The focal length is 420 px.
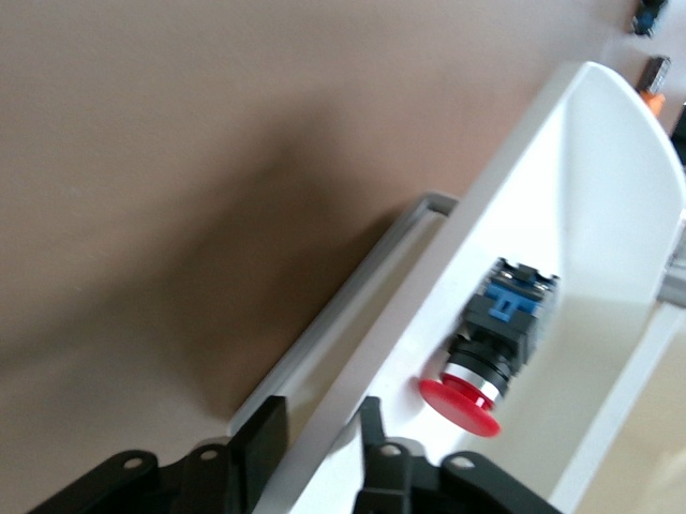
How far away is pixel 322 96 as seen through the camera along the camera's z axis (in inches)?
10.93

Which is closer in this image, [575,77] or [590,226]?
[575,77]

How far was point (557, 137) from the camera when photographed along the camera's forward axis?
0.775ft

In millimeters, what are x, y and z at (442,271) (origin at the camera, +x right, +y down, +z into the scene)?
(37, 4, 161)

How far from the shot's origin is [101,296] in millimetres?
228

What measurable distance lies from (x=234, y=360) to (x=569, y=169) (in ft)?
0.89

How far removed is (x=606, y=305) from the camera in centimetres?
35.2

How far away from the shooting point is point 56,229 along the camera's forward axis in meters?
0.20

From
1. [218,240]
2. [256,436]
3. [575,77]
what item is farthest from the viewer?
[218,240]

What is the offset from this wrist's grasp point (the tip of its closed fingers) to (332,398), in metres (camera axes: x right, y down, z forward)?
(0.006, -0.014, -0.019)

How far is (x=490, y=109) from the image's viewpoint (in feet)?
1.43

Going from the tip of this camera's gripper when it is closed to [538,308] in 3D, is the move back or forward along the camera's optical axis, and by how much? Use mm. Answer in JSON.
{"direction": "forward", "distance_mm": 60}

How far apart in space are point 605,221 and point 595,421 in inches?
6.34

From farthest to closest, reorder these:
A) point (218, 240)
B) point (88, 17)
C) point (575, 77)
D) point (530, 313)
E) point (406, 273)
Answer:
point (406, 273) > point (218, 240) > point (530, 313) > point (575, 77) > point (88, 17)

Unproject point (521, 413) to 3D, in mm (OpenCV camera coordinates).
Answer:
(146, 127, 344)

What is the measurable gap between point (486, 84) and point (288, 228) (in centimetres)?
25.6

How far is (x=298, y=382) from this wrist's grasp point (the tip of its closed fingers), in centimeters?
18.7

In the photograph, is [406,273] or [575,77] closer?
[575,77]

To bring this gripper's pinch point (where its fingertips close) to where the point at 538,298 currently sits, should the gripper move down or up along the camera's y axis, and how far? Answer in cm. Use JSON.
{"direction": "up", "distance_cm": 4.2}

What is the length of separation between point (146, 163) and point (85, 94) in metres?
0.04

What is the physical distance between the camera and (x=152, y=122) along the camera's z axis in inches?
8.28

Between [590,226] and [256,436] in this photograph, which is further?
[590,226]

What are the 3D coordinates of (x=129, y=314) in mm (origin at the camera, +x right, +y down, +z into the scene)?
(-129, 31, 245)

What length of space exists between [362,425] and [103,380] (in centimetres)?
19.3

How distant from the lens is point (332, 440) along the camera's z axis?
13.8 cm

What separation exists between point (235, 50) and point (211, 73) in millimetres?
19

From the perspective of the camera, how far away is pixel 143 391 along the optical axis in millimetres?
274
